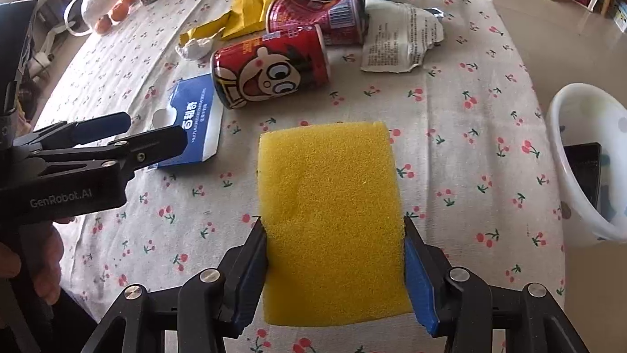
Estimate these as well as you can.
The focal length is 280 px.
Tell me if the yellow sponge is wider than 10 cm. no
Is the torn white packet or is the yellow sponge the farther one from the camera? The torn white packet.
